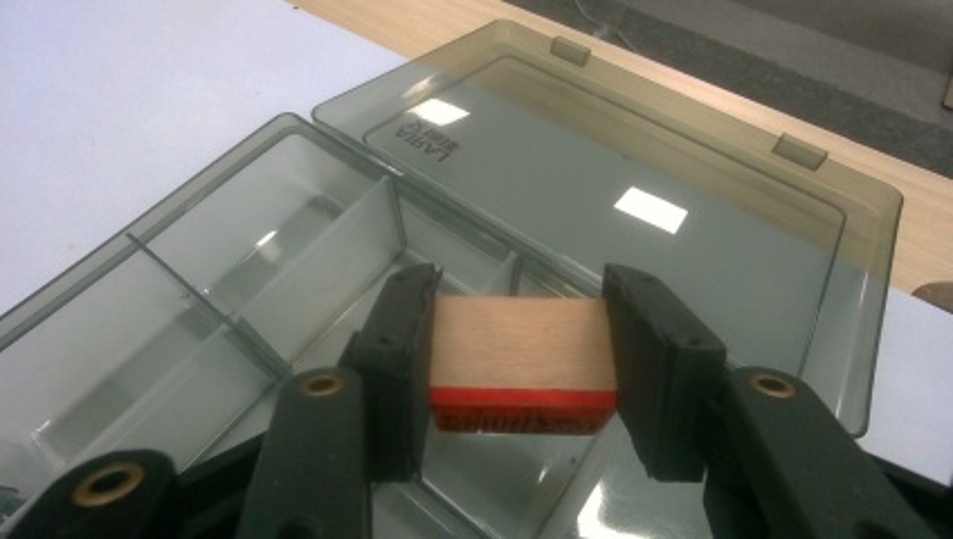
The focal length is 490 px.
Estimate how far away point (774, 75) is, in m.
1.27
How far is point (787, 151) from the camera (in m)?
0.22
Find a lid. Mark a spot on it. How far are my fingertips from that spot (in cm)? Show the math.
Where the fingertips would meet: at (514, 298), depth ≈ 11.2 cm
Lid: at (630, 192), depth ≈ 20.4 cm
Ahead = object depth − fingertip depth = 20.4 − 11.2 = 9.2 cm
Right of the fingertips ≈ 5.6 cm
Down from the fingertips ≈ -3.9 cm
Straight-line distance = √(ahead² + right² + down²) = √(9.2² + 5.6² + (-3.9)²) = 11.5 cm
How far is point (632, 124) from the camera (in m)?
0.23
